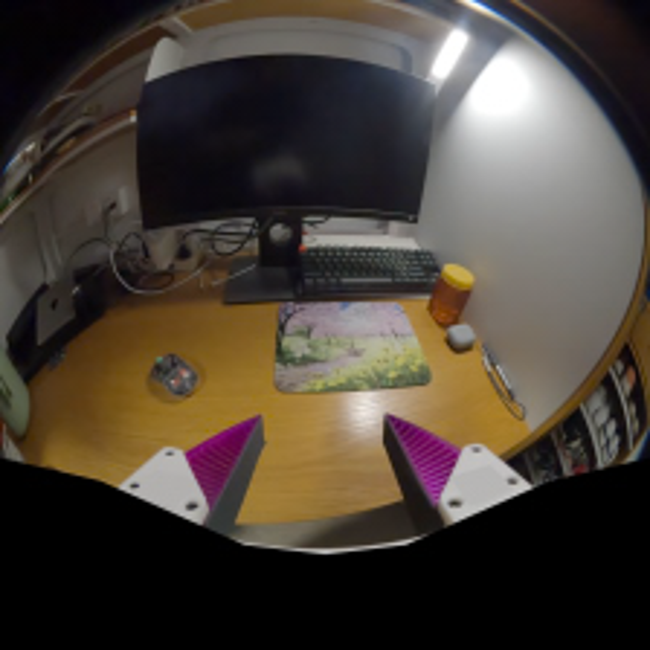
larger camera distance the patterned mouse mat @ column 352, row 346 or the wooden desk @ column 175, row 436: The patterned mouse mat
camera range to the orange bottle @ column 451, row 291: 47.4 centimeters
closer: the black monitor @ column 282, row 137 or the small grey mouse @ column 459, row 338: The black monitor
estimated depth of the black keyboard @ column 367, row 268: 55.0 centimeters
